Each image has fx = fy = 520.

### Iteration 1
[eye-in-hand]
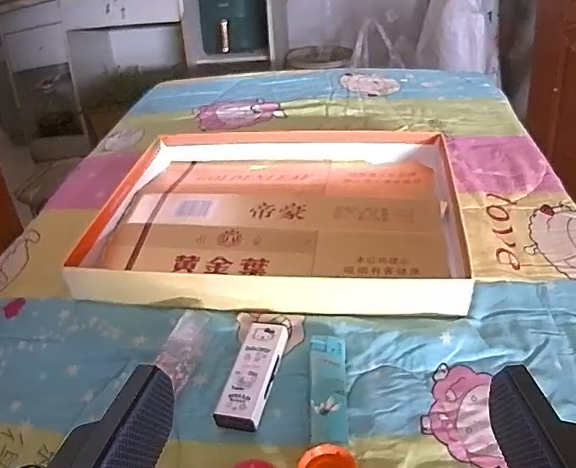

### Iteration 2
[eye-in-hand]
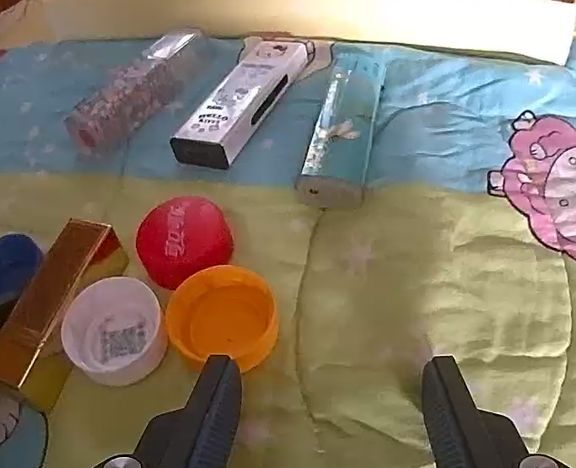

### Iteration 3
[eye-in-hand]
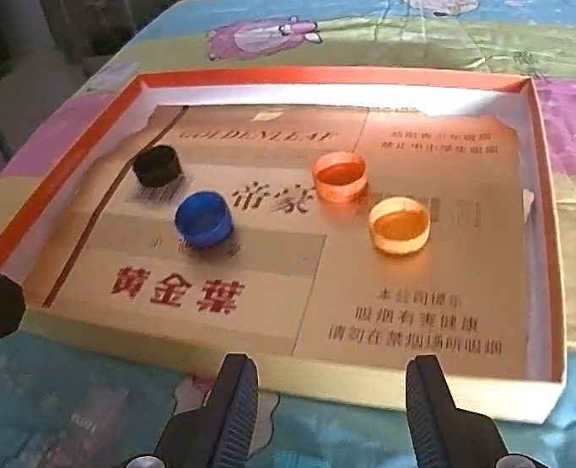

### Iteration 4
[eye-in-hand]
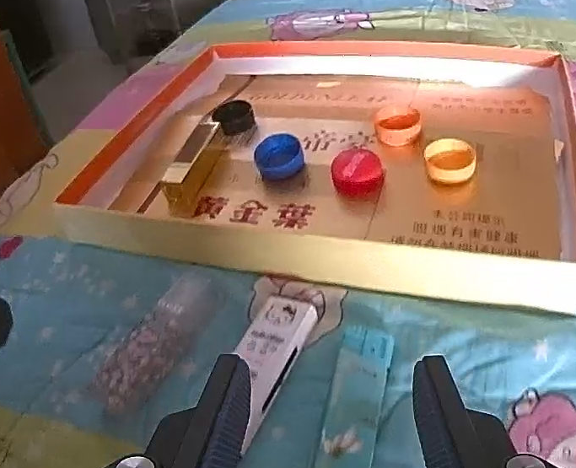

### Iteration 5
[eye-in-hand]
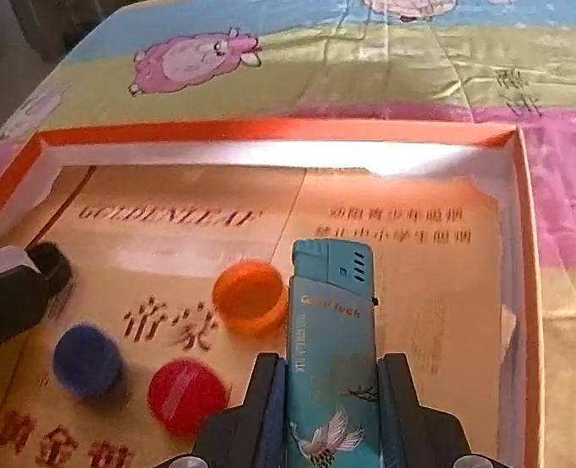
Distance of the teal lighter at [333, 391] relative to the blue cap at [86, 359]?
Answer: 133 millimetres
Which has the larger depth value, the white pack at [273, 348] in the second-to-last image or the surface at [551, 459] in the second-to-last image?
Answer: the white pack at [273, 348] in the second-to-last image
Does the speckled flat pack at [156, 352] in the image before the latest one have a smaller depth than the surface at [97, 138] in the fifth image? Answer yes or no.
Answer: yes
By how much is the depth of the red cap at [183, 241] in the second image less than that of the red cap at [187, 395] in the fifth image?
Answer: 32 millimetres
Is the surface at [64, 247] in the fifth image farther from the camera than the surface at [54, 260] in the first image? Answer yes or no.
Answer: no
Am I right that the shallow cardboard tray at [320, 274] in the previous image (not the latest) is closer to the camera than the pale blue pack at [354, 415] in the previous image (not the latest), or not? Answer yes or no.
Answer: no
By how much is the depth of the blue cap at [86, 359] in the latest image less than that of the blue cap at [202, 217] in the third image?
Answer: 72 millimetres
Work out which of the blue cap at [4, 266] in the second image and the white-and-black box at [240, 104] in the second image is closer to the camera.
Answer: the blue cap
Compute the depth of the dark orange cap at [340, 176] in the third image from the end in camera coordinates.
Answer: 293 millimetres
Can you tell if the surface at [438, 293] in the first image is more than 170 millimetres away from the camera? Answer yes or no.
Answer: yes
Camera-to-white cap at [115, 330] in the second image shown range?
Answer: 144 millimetres
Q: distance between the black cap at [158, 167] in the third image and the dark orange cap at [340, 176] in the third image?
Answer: 112 millimetres
